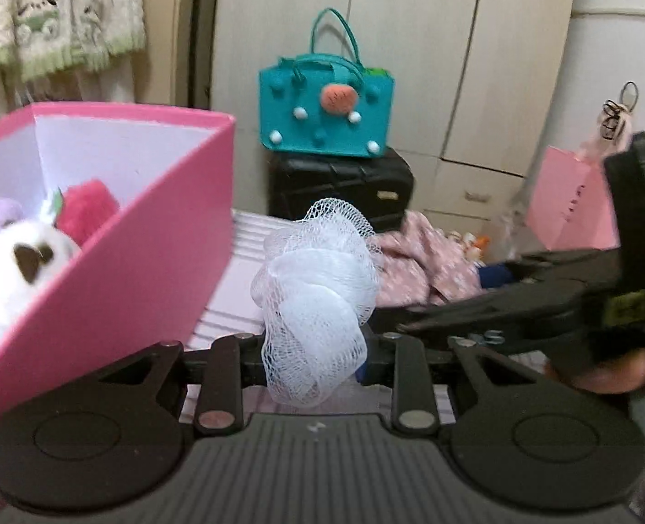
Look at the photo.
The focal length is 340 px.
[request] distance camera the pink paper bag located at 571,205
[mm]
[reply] About 698 mm
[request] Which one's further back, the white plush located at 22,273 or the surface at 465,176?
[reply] The surface at 465,176
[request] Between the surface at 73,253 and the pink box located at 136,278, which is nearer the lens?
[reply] The pink box located at 136,278
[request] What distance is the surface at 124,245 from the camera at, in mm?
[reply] About 104 mm
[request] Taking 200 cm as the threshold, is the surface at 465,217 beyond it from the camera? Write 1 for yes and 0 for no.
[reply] 0
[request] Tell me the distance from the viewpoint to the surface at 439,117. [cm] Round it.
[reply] About 90 cm
